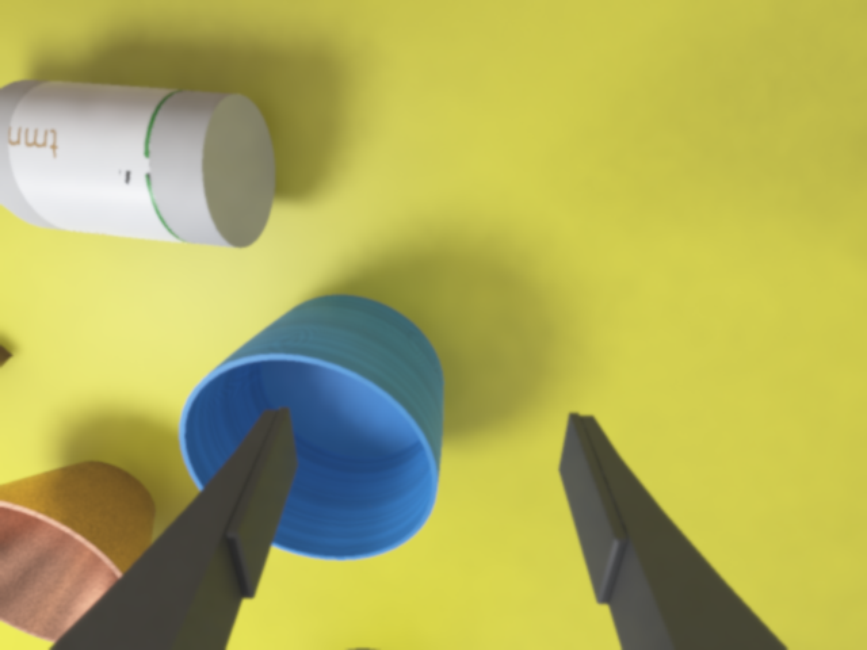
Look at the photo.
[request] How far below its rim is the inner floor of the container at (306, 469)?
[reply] 2 inches
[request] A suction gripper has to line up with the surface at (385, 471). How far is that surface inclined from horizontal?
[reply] 84°
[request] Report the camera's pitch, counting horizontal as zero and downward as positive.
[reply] 62°
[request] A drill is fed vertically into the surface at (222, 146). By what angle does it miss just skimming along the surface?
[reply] 0°
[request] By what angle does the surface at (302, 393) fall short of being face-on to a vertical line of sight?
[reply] 0°
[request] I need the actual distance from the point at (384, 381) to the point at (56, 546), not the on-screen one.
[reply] 10 inches
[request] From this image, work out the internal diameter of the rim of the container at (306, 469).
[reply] 3 inches
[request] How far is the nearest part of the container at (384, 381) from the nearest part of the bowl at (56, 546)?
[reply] 3 inches
